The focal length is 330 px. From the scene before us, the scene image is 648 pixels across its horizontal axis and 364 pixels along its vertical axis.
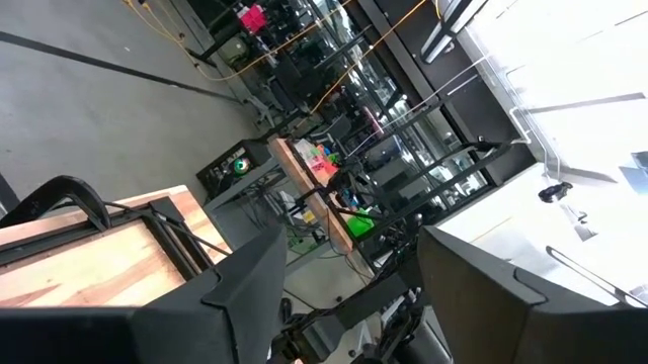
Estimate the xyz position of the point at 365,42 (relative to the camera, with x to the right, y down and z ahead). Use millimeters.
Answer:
(507, -1853, 4247)

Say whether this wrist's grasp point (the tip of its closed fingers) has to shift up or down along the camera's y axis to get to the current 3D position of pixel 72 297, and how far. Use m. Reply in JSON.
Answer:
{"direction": "down", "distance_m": 0.125}

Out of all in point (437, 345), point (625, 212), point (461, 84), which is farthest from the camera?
point (461, 84)

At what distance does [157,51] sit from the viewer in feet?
10.936

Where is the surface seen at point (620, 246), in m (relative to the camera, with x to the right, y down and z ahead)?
(3.110, 0.643, 3.430)

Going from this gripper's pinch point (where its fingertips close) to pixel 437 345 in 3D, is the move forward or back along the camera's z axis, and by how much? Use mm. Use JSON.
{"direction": "forward", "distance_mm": 252}

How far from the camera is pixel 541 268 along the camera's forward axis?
12.020ft

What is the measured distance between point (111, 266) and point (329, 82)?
4081 mm

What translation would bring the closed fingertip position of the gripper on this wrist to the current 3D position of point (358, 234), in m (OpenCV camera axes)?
(0.190, 0.277, 1.891)

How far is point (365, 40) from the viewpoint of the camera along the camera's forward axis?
424.6cm

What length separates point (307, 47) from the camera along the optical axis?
4.277m

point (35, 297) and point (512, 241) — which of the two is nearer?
point (35, 297)

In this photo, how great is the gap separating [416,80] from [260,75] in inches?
85.72

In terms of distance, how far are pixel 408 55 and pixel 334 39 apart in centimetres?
97.6

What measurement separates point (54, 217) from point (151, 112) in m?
2.417

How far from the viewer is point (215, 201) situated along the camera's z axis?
1971 mm

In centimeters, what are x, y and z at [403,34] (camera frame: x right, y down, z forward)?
(99.4, -193.4, 418.8)

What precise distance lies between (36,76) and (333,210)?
5.889ft

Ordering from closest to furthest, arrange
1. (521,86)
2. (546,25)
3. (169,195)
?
(169,195) < (546,25) < (521,86)

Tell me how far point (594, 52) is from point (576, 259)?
2184 millimetres

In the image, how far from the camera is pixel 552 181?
402.0 cm

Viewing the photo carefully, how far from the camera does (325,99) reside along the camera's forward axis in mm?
4271

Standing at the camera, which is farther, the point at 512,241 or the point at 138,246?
the point at 512,241

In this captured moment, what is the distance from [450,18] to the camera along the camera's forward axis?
2555mm

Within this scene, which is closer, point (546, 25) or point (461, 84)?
point (546, 25)

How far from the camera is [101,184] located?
1721mm

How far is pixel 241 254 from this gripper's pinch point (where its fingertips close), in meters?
0.042
